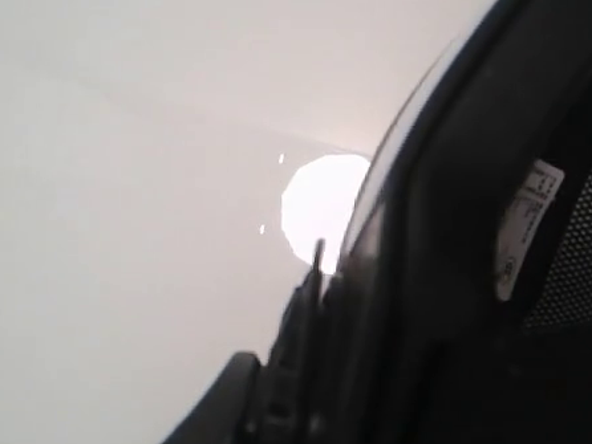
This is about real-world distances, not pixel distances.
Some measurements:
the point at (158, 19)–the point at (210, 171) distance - 0.14 m
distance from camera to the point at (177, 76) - 0.58 m
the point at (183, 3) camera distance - 0.58 m
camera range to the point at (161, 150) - 0.58 m
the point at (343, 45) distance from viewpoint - 0.56 m
